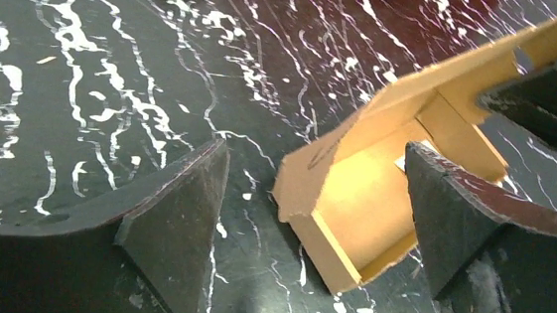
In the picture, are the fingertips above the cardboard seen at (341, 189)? yes
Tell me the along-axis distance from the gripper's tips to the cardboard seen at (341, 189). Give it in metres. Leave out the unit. 0.077
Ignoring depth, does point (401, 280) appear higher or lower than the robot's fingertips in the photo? lower
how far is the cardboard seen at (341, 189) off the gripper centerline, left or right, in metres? 0.020 to the right
